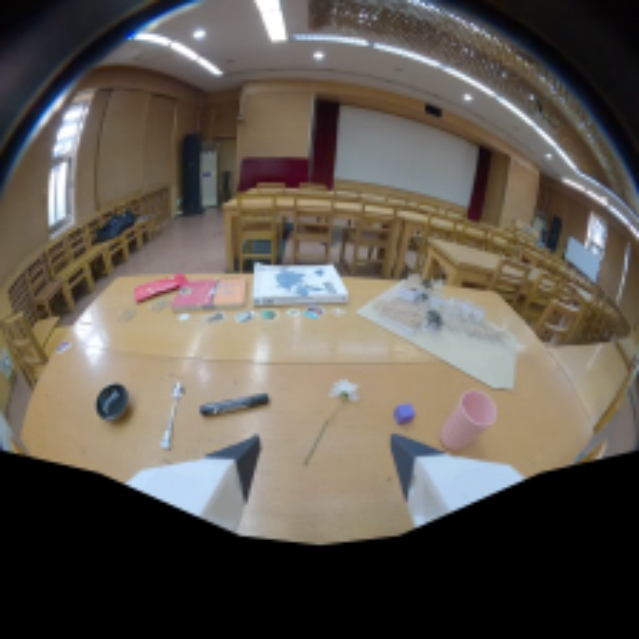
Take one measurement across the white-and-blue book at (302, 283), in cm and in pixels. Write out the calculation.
Physical span ≈ 27.8 cm
Endpoints: (255, 283), (343, 283)
Span in pixels = 343 − 255 = 88 px
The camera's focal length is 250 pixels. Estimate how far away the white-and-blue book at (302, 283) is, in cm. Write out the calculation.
Depth = focal length × physical span / span in pixels = 250 × 27.8 / 88 = 79.0 cm
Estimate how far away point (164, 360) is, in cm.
49.3
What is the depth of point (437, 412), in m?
0.451
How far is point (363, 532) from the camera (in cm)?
26.0
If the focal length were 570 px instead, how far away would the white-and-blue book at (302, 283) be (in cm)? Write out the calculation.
Depth = focal length × physical span / span in pixels = 570 × 27.8 / 88 = 180.1 cm
